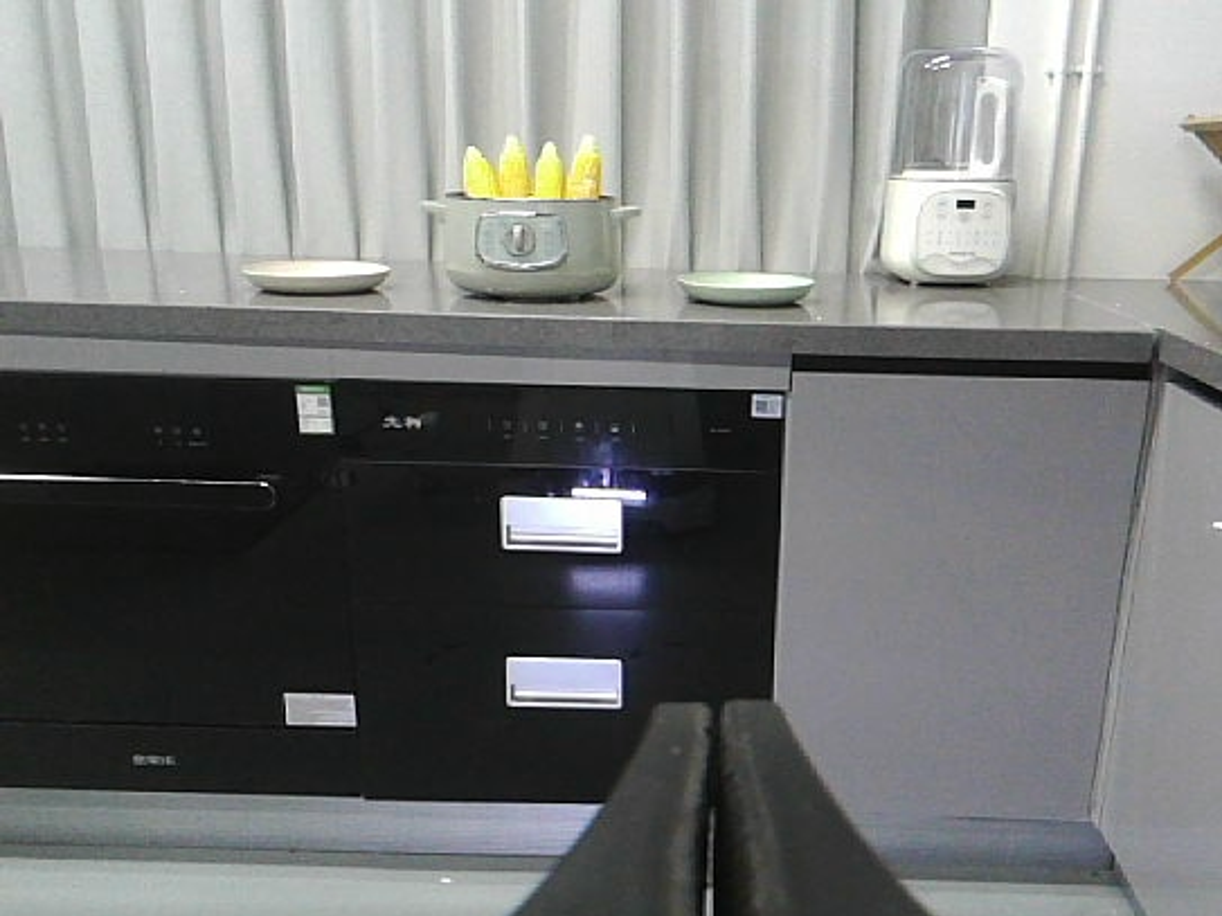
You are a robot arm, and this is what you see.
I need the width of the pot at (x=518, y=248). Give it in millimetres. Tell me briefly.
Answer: The width across the pot at (x=518, y=248) works out to 126 millimetres.
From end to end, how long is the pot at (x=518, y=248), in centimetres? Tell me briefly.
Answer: In the real world, the longest dimension of the pot at (x=518, y=248) is about 23.5 centimetres.
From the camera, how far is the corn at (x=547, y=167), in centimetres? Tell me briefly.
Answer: The z-distance from the camera to the corn at (x=547, y=167) is 161.8 centimetres.
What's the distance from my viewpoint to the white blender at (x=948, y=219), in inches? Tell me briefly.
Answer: The white blender at (x=948, y=219) sits 69.0 inches from the camera.
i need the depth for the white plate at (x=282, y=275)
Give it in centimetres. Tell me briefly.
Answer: Measured from the camera, the white plate at (x=282, y=275) is 149.1 centimetres away.
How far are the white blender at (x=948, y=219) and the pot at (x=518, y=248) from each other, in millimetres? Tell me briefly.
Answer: From the white blender at (x=948, y=219) to the pot at (x=518, y=248) it is 697 millimetres.
